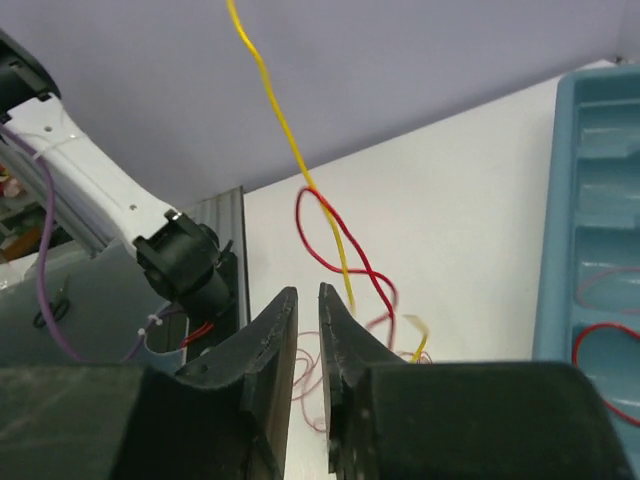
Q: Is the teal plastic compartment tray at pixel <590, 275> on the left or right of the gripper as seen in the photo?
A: Horizontally, the teal plastic compartment tray at pixel <590, 275> is offset from the gripper to the right.
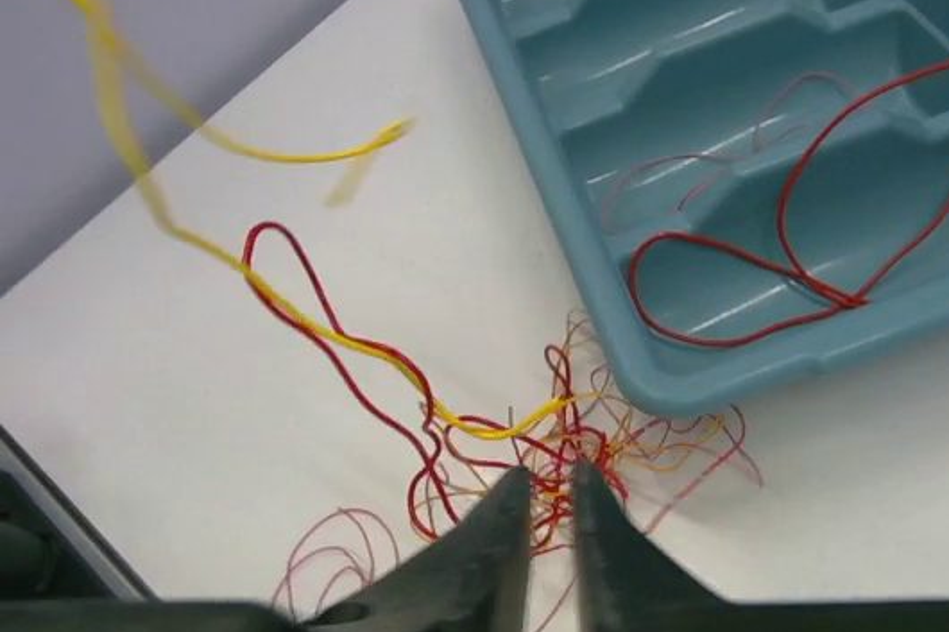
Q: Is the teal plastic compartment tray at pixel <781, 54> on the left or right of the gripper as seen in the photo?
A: Horizontally, the teal plastic compartment tray at pixel <781, 54> is offset from the gripper to the right.
